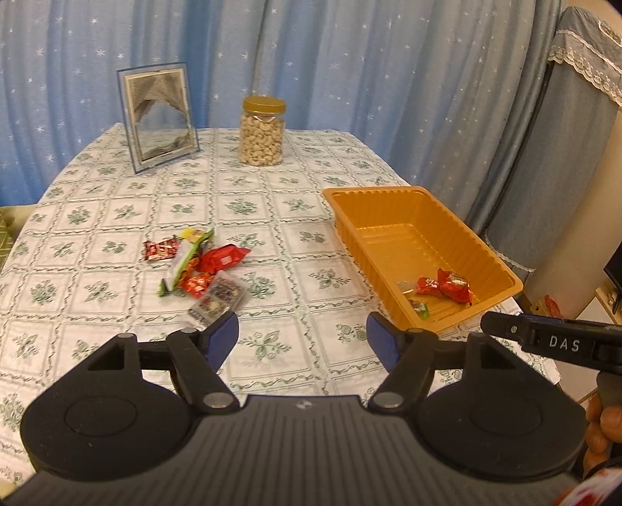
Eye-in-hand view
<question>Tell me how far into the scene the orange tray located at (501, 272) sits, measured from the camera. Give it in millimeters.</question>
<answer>about 341mm</answer>
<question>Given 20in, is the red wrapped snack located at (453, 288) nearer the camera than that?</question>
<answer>yes</answer>
